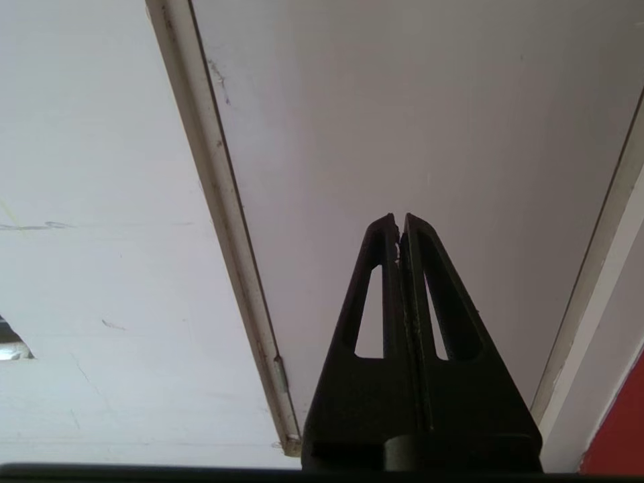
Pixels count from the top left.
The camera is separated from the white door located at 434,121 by 0.522 meters.
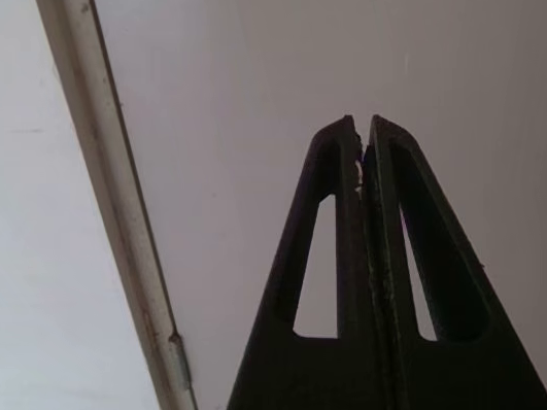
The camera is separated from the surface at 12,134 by 0.605 meters.
